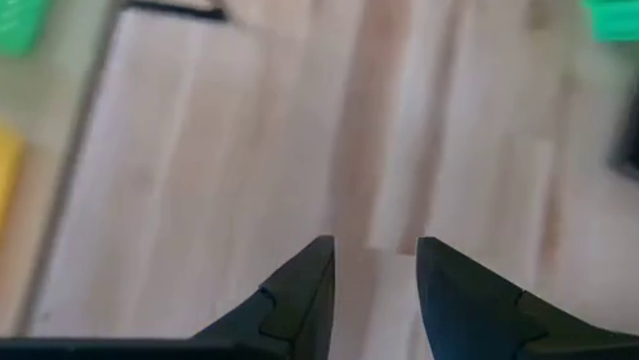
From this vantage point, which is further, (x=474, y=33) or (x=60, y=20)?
(x=474, y=33)

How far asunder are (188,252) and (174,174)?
67 mm

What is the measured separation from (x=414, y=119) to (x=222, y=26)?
189 millimetres

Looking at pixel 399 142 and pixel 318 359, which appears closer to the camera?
pixel 318 359

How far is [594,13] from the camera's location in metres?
0.333

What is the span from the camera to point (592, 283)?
0.316m

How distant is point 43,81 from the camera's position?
0.736 feet

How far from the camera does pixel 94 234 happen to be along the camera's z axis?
363 millimetres

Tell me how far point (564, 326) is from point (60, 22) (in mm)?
262

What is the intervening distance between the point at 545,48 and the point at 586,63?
0.036 metres

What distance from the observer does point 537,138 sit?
0.338m

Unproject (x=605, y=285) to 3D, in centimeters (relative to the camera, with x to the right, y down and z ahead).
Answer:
(22.4, 8.2, 31.4)

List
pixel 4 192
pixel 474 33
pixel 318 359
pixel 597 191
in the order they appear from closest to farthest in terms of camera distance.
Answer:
pixel 318 359 → pixel 4 192 → pixel 597 191 → pixel 474 33

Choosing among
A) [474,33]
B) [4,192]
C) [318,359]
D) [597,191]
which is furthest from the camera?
[474,33]

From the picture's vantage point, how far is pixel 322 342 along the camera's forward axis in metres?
0.083

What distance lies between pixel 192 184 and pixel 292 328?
0.318 m

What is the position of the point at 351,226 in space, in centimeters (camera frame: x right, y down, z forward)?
(2.6, 3.8, 34.3)

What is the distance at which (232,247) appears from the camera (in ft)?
1.148

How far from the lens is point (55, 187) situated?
0.216m

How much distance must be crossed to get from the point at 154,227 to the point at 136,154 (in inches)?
2.59

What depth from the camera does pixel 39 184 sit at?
0.217 m

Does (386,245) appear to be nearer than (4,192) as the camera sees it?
No

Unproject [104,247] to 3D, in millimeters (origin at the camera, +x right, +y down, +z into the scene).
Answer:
(-178, 56, 361)
